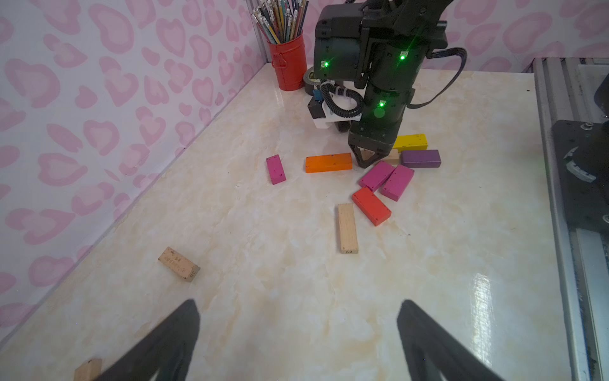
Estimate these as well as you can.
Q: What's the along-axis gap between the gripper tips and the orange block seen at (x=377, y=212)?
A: 21.9 centimeters
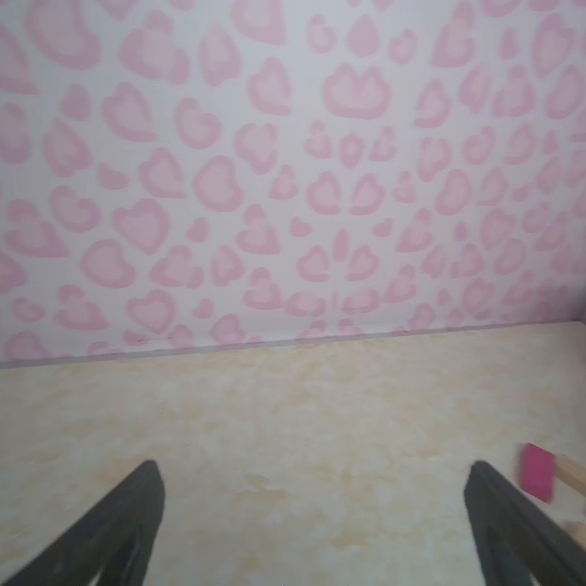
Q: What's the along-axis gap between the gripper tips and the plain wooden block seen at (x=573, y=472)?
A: 18.4 centimeters
